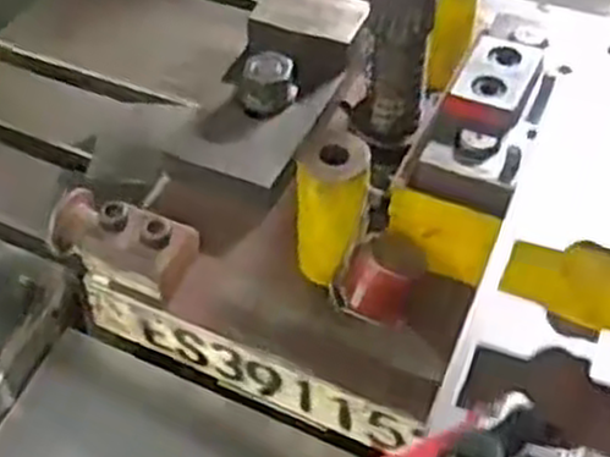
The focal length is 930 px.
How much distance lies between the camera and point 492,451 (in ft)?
1.24

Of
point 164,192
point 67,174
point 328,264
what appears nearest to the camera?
point 328,264

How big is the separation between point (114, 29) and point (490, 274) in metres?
0.61

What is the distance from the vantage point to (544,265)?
0.54 m

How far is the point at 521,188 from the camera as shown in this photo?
511 millimetres

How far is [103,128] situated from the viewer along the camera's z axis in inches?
33.05

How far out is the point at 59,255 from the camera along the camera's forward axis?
58.3 cm

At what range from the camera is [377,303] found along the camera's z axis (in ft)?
1.77

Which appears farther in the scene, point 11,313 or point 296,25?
point 296,25

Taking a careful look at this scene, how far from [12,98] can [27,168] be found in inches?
2.70

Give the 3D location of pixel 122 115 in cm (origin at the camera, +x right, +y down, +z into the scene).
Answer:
(-16.8, -10.4, 84.3)

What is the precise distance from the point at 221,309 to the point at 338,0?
28.8 cm

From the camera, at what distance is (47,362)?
1.923 feet

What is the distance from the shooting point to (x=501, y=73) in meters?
0.56

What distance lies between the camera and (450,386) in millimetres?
426

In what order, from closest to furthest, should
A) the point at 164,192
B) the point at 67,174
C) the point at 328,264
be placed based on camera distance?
the point at 328,264
the point at 164,192
the point at 67,174

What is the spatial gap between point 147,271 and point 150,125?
32.7cm

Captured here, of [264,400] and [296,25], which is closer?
[264,400]

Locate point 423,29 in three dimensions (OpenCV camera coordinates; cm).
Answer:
(6.9, -11.6, 55.0)

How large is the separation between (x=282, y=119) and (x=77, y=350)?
209 millimetres

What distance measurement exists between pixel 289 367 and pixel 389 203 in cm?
11.3

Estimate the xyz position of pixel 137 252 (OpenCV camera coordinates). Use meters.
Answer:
(-0.101, 0.015, 0.556)

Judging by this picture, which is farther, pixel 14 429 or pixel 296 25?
pixel 296 25
